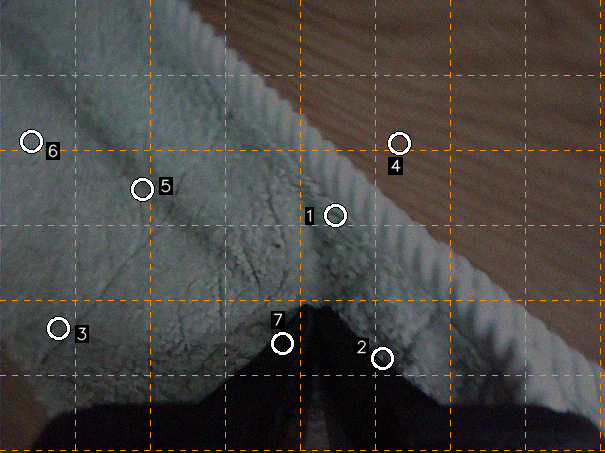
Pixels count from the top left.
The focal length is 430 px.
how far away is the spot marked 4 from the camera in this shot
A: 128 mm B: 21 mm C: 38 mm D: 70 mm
A

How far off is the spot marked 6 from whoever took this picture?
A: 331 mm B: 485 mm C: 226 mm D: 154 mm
D

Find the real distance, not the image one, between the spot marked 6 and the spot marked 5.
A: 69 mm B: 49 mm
B

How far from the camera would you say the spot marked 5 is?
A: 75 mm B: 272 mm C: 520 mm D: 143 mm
D

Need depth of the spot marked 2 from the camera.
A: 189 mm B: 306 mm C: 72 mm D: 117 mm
D

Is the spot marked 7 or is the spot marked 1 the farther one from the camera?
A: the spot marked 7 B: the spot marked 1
B

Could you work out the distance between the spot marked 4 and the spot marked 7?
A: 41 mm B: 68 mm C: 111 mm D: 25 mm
B

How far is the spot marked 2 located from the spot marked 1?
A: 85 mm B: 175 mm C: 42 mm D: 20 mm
C

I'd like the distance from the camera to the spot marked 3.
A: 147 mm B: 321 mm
A

